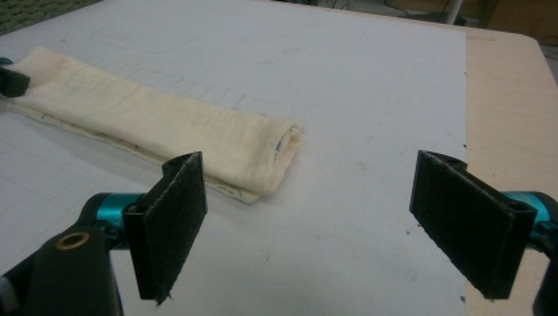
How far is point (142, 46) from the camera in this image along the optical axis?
1.201ft

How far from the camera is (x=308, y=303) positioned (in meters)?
0.15

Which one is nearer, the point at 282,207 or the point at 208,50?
the point at 282,207

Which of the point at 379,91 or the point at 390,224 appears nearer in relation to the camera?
the point at 390,224

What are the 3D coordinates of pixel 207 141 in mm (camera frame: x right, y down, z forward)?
(-53, -12, 211)

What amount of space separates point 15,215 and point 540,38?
2580 millimetres

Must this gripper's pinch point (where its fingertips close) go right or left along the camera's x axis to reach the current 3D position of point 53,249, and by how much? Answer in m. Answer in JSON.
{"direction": "left", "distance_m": 0.055}

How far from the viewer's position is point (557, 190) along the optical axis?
207 mm

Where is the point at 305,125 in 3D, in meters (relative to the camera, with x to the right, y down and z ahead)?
(0.024, -0.027, 0.248)

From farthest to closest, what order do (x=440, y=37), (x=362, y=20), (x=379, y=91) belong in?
(x=362, y=20) → (x=440, y=37) → (x=379, y=91)

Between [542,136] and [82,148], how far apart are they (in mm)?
396

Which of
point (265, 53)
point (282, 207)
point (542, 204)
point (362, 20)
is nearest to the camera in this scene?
point (542, 204)

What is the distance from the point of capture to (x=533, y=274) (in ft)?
0.53

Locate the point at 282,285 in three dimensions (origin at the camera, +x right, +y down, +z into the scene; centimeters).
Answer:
(0.2, 6.8, 15.3)

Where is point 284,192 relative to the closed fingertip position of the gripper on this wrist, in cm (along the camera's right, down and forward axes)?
(-0.4, 1.8, 8.4)

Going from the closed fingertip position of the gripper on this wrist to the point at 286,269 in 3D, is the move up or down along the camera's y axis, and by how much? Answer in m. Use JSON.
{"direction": "down", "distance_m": 0.056}

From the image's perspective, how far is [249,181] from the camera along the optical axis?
0.18 metres

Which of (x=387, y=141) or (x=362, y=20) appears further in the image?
(x=362, y=20)

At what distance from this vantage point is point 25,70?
283mm

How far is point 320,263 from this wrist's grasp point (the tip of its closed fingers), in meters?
0.07

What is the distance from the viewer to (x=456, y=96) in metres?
0.28

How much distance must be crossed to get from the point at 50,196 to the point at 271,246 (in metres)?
0.16

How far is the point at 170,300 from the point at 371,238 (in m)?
0.12

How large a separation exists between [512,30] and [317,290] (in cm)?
243.0

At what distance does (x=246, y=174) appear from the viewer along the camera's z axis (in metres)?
0.18

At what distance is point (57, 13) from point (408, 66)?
20.73 inches

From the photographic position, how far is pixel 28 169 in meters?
0.22
